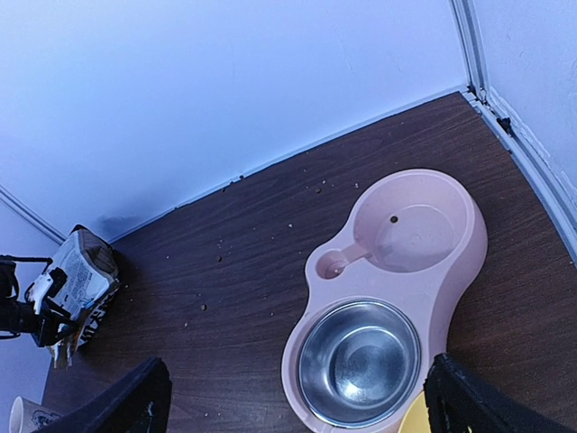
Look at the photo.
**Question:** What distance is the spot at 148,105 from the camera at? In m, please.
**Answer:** I'd estimate 0.506 m.

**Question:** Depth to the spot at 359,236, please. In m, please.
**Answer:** About 0.326 m.

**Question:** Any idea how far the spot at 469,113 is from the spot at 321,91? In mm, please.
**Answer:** I get 246 mm.

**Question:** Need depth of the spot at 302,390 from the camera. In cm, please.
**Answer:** The spot at 302,390 sits about 24.7 cm away.

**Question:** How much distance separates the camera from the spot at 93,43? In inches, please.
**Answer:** Maybe 15.9 in.

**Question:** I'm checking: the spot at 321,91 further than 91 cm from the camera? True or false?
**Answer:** False

